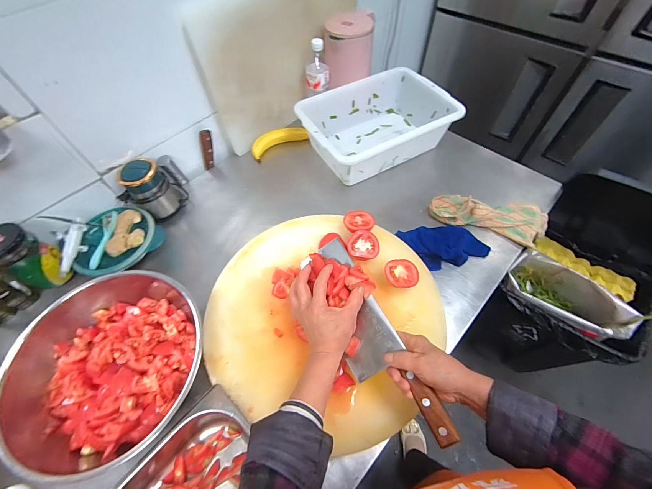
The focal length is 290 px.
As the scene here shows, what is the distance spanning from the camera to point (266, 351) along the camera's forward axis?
1.748 ft

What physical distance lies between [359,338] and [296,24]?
80.8cm

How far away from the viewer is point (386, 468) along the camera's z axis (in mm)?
1056

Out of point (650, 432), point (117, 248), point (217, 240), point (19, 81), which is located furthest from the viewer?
point (650, 432)

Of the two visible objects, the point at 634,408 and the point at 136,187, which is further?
the point at 634,408

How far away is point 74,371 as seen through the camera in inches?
19.85

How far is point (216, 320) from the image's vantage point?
56.9 cm

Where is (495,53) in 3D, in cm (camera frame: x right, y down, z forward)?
(69.3, -78.0, 119.6)

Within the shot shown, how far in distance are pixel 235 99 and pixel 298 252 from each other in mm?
463

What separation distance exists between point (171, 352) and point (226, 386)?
0.392 ft

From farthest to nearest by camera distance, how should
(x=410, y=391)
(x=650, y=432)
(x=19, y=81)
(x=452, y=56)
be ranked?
(x=452, y=56) → (x=650, y=432) → (x=19, y=81) → (x=410, y=391)

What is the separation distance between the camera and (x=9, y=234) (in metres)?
0.578

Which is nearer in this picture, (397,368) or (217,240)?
(397,368)

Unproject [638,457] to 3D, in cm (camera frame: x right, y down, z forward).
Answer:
(31.5, 21.5, 29.6)

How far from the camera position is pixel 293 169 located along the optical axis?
87.5 cm

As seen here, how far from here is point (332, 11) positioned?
0.849 m

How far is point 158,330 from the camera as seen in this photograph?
0.553m

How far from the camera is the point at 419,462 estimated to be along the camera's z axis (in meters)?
1.049

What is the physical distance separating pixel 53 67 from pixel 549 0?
1.466 m

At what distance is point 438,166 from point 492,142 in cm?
72.3

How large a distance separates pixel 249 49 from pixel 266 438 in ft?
2.644

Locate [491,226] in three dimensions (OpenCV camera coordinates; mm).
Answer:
(397, -42, 701)
